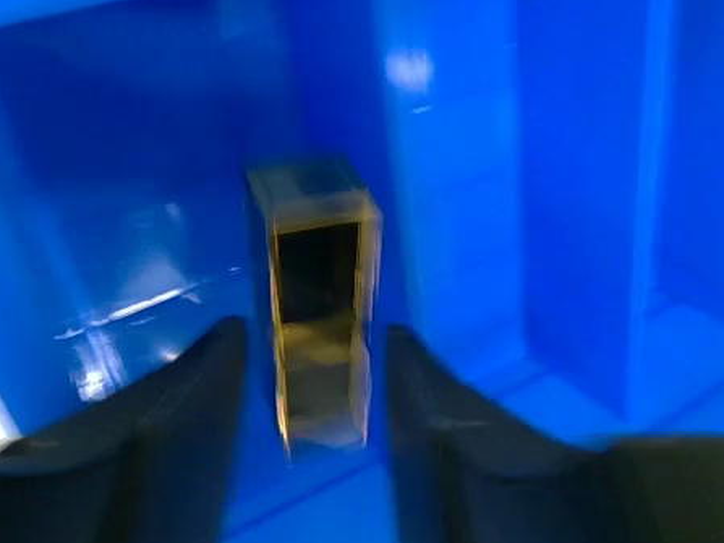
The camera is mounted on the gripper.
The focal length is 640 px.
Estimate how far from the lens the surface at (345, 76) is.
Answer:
17 cm
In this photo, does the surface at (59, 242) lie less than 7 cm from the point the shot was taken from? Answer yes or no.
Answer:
No
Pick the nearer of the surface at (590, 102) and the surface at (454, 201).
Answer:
The surface at (590, 102)
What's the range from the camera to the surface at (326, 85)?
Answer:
17 cm
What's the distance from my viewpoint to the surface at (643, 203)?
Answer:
19 cm
